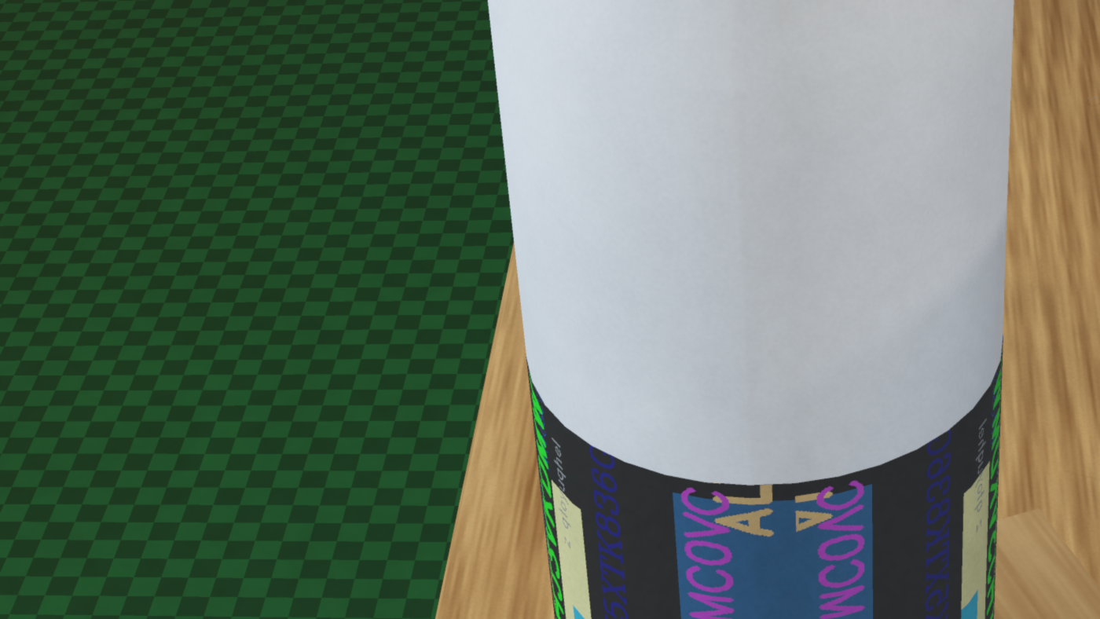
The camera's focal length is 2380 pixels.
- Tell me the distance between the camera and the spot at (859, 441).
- 15.9 in
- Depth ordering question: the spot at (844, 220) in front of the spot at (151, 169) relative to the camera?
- Yep
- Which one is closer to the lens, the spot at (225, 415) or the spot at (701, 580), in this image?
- The spot at (701, 580)
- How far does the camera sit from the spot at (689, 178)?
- 14.7 in
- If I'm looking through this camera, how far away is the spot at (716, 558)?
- 16.5 in
